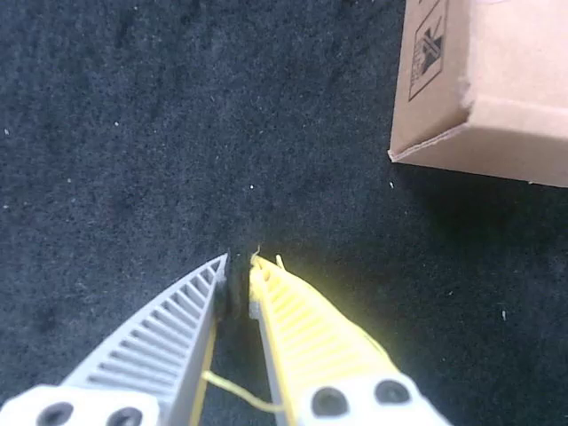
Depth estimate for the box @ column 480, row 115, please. 8.7 cm
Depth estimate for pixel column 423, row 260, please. 13.8 cm
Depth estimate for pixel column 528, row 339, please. 13.7 cm
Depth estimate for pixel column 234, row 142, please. 13.9 cm
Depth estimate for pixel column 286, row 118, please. 14.0 cm
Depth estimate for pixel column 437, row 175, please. 14.0 cm
